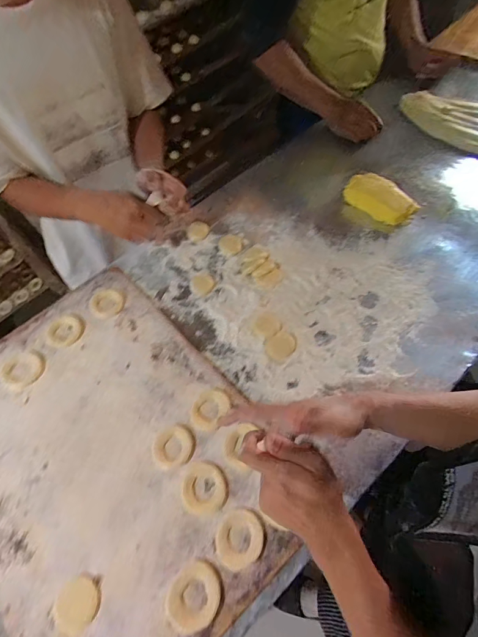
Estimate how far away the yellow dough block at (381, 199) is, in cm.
78.6
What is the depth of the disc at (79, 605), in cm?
47.0
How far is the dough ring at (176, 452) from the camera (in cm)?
55.6
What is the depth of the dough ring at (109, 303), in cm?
70.7
